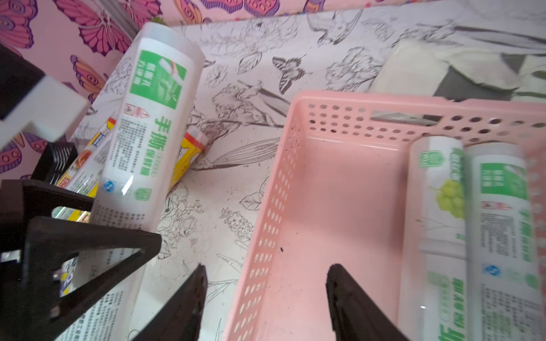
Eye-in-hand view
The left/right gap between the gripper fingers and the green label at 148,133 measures 0.085 meters to the left.
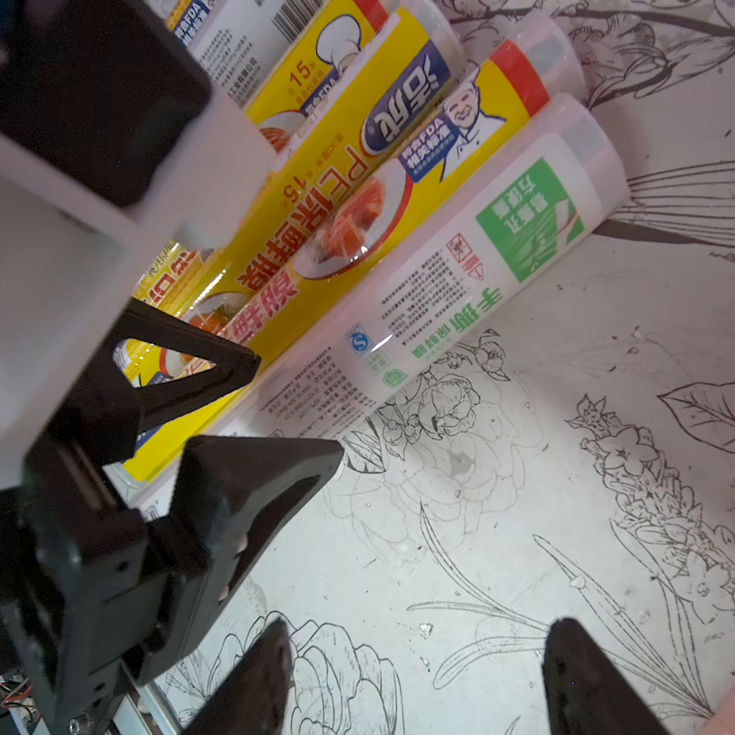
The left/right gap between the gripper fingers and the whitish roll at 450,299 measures 0.010 meters to the right.
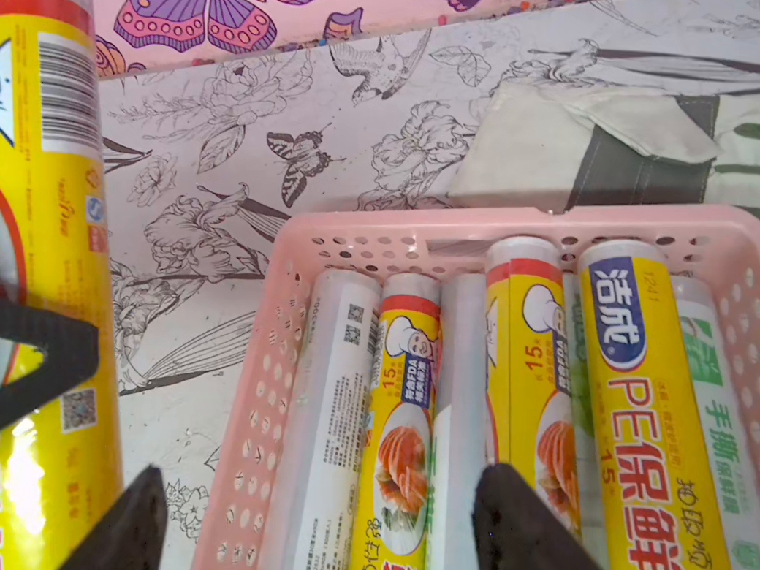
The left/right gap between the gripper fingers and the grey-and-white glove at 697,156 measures 0.250 meters to the right.
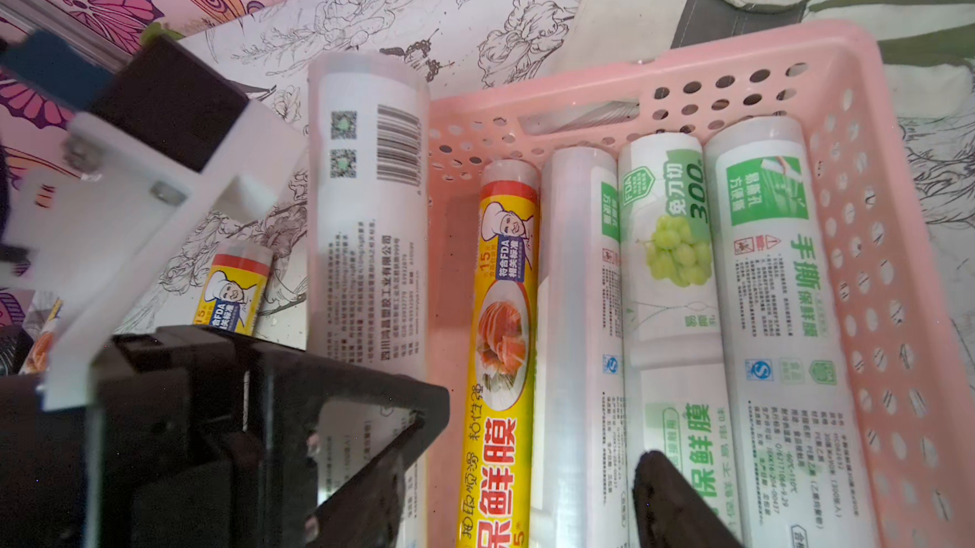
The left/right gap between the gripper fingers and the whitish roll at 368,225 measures 0.055 meters to the left.
